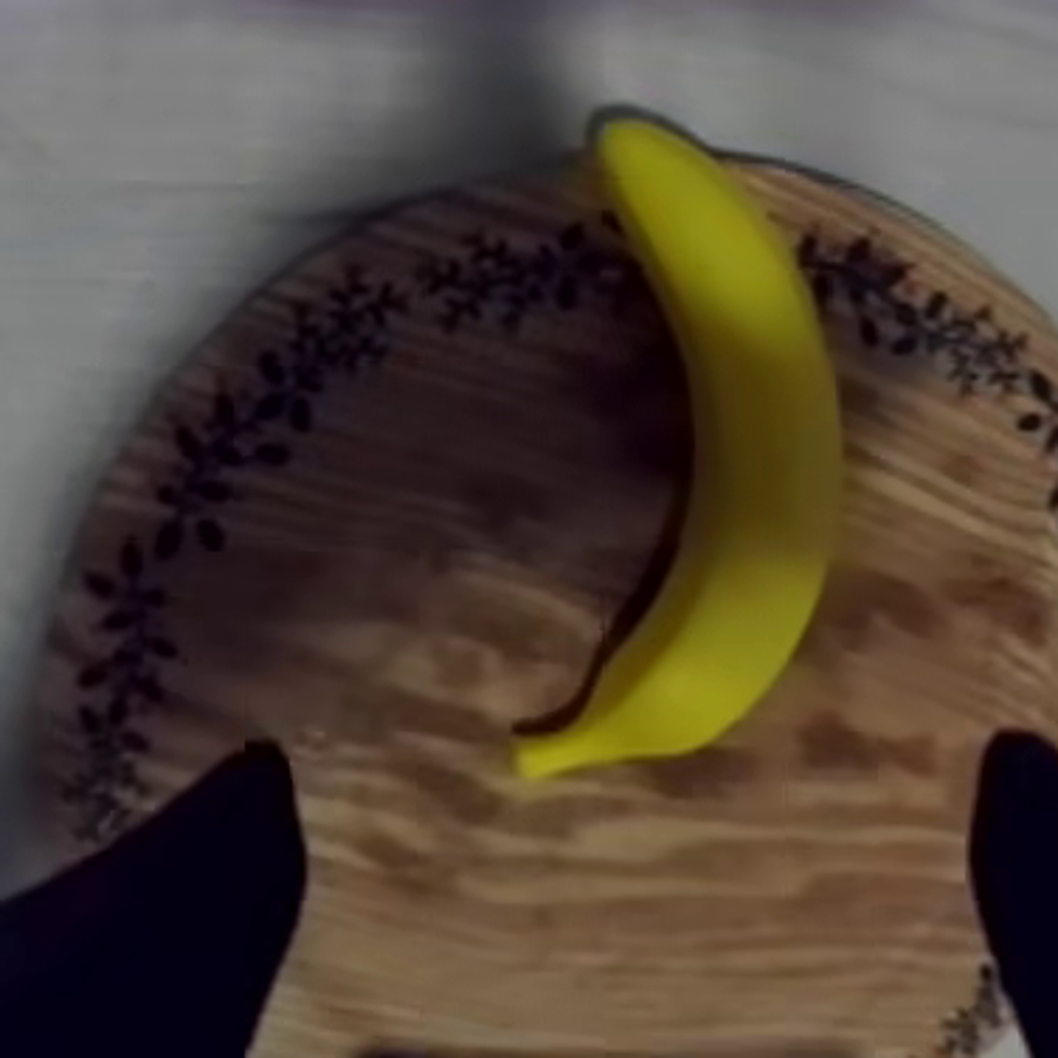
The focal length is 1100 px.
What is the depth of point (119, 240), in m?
0.208
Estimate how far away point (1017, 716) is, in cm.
29.2
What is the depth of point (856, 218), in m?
0.241
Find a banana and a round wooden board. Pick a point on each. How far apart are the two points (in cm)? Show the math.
Banana: at (693, 671), depth ~ 23.7 cm
Round wooden board: at (370, 533), depth ~ 23.6 cm
Difference across the image ~ 7.7 cm
Depth difference = 23.7 - 23.6 = 0.1 cm
Straight-line distance = sqrt(difference across the image**2 + depth difference**2) = sqrt(7.7**2 + 0.1**2) = 7.7 cm
